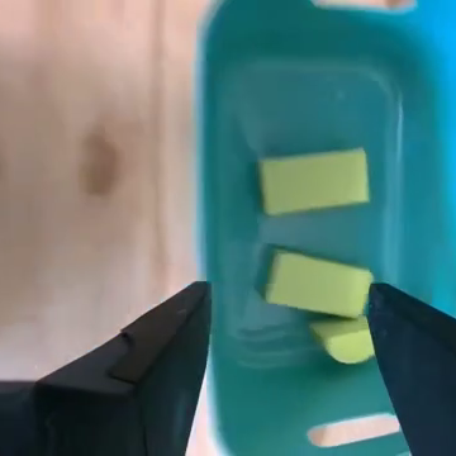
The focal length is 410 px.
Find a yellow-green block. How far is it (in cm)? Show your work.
Pixel: (314, 181)
Opposite edges: (262, 188), (367, 175)
Span in the image = √((367 − 262)² + (188 − 175)²) = 106 px
Real span ≈ 6.1 cm
Distance from the camera = focal length × real span ÷ span in the image = 410 × 6.1 ÷ 106 = 23.6 cm
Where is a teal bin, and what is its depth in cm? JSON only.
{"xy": [328, 77], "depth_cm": 23.1}
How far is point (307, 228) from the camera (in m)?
0.243
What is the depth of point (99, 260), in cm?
21.5
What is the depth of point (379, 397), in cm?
22.8
